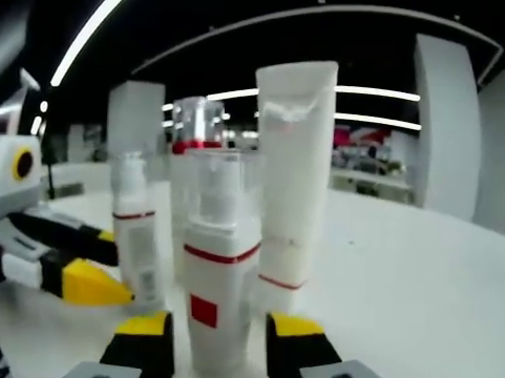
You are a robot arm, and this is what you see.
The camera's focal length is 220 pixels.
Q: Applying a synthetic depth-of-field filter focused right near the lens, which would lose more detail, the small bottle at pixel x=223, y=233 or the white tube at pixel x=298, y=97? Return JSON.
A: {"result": "the white tube"}
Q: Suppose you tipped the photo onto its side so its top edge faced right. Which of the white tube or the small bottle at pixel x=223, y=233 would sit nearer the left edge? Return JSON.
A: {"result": "the small bottle"}
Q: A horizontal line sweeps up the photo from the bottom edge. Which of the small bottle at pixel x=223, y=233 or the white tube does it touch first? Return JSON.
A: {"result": "the small bottle"}
